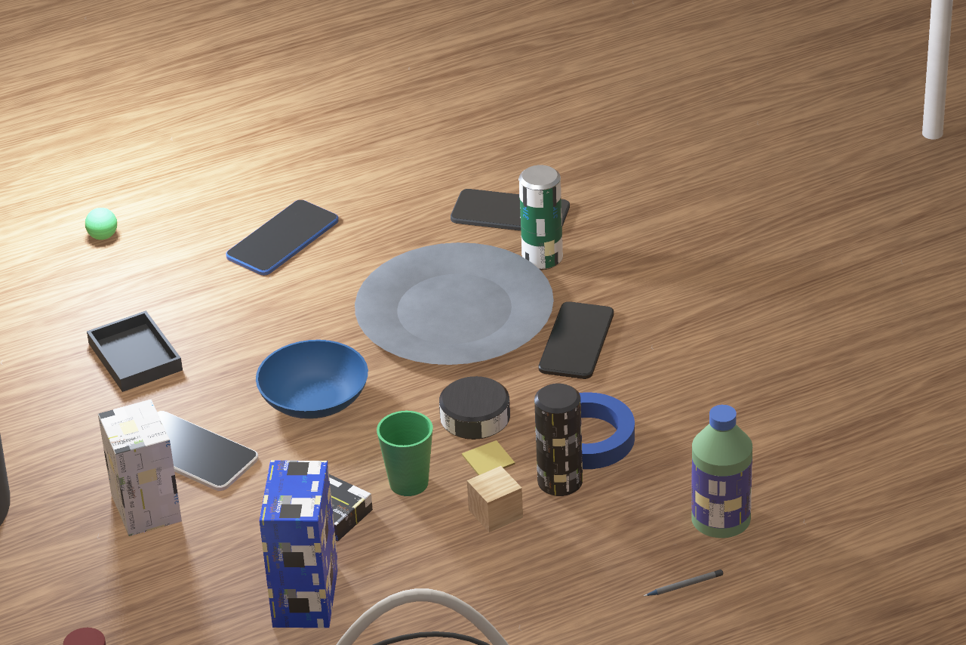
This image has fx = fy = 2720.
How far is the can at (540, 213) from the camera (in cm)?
363.5
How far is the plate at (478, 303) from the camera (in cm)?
347.9
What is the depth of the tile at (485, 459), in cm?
336.4
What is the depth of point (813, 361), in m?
3.351
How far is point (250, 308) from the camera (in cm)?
348.2
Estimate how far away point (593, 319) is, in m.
3.421
